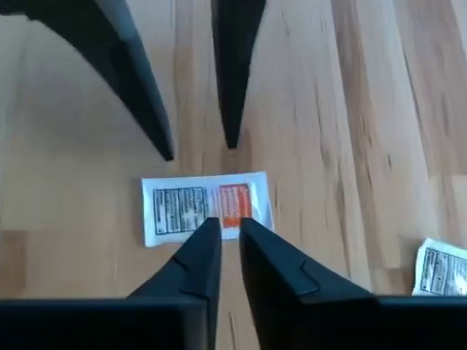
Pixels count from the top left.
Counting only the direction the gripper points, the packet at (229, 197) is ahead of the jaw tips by 5.1 cm.
